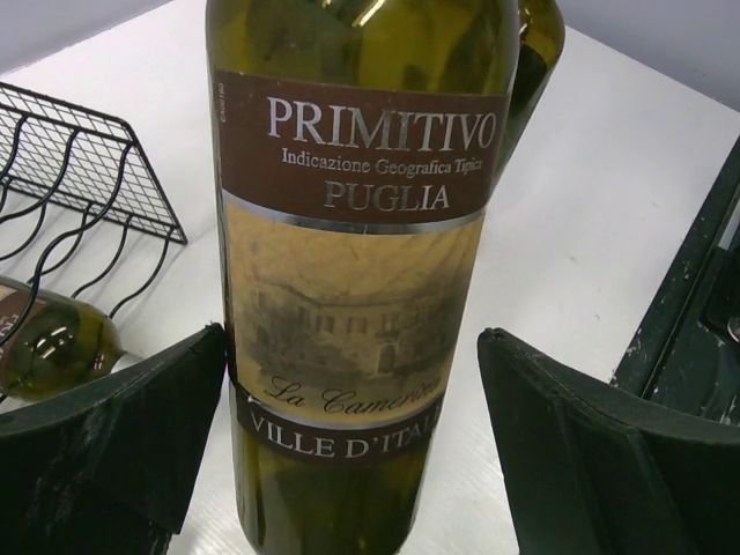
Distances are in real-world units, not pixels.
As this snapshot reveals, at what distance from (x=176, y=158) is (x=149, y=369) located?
42.4 centimetres

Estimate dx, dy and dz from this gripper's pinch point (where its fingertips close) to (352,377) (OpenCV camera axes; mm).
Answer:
(1, 4, -39)

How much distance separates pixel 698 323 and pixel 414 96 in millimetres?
480

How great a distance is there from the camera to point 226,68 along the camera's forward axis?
89 millimetres

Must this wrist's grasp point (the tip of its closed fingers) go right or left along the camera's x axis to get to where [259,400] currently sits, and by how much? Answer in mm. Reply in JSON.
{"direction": "left", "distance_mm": 24}

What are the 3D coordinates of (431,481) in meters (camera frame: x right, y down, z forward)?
(0.045, 0.151, 0.343)

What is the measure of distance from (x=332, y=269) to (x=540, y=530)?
0.241 ft

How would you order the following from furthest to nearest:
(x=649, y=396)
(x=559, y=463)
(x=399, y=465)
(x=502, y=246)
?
(x=502, y=246) → (x=649, y=396) → (x=399, y=465) → (x=559, y=463)

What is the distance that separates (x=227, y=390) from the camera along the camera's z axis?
0.355 m

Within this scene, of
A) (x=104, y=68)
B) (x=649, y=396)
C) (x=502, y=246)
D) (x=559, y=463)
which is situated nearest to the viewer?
(x=559, y=463)

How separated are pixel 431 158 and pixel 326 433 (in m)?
0.074

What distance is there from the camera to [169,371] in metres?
0.109

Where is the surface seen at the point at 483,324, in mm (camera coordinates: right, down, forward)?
(101, 38, 414)

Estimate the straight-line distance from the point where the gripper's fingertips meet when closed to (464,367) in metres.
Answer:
0.262

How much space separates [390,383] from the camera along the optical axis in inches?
4.47

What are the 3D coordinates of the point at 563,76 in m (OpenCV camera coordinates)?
(0.261, -0.282, 0.614)

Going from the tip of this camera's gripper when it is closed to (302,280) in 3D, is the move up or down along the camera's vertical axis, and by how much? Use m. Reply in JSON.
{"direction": "up", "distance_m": 0.019}

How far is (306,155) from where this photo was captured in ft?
0.287

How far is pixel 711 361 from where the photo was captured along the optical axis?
0.421 m

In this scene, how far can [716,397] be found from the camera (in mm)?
402

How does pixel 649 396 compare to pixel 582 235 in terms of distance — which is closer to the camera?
pixel 649 396

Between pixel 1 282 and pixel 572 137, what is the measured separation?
587mm

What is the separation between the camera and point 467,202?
0.328 feet

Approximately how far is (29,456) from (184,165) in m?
0.454

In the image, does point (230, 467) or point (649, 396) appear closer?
point (230, 467)

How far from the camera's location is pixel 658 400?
0.397m
